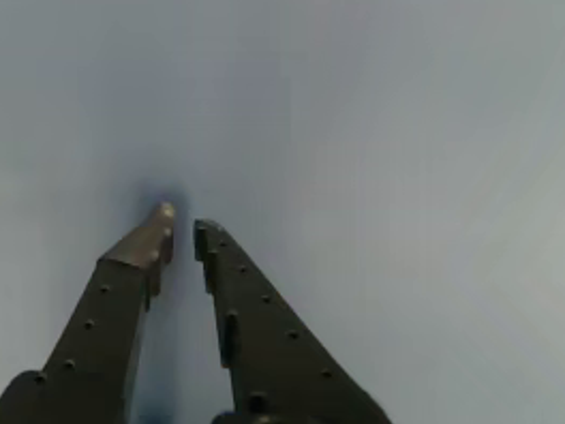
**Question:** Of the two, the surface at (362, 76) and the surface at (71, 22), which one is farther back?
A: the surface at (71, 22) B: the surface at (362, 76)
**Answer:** B

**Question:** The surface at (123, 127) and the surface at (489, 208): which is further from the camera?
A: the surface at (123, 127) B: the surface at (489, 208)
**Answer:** B

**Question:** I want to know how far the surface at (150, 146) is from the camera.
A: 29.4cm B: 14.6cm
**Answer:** B

